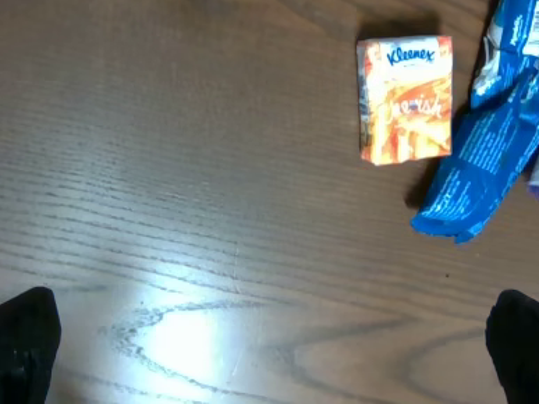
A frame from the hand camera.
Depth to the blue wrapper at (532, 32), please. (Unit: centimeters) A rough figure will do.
27 centimeters
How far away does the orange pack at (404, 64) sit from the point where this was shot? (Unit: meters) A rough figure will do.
0.26 meters
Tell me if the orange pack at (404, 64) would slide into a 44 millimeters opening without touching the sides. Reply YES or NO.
NO
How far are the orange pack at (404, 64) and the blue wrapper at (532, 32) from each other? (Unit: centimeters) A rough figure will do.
8 centimeters
